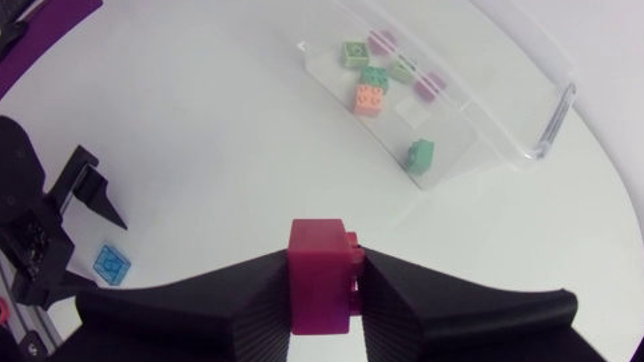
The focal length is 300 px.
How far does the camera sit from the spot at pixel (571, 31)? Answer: Its depth is about 36.6 centimeters.
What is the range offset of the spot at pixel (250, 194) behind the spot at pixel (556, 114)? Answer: My estimate is 10.6 centimeters.
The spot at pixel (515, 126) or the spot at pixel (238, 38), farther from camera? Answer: The spot at pixel (238, 38).
